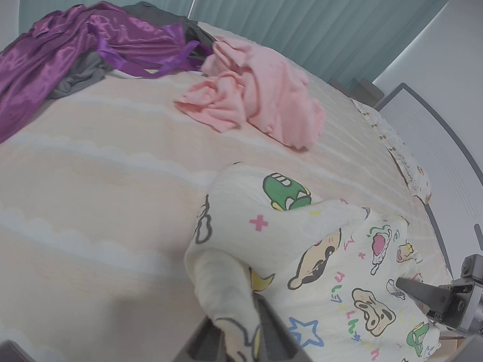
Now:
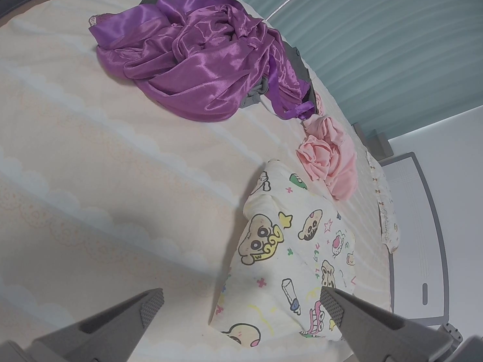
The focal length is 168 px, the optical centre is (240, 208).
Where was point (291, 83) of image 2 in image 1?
[147, 35]
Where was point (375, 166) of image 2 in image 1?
[368, 111]
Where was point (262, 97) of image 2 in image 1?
[116, 70]
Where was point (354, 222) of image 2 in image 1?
[356, 178]
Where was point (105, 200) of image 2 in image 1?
out of view
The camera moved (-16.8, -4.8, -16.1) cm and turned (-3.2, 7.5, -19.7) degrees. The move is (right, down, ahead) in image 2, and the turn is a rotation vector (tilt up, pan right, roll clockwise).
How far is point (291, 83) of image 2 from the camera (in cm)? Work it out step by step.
Same point in image 1: (147, 35)
Lens distortion: too large to triangulate
Depth ≈ 29.2 cm
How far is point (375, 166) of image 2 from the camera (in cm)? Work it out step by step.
Same point in image 1: (368, 111)
Lens distortion: too large to triangulate
Depth ≈ 108.4 cm
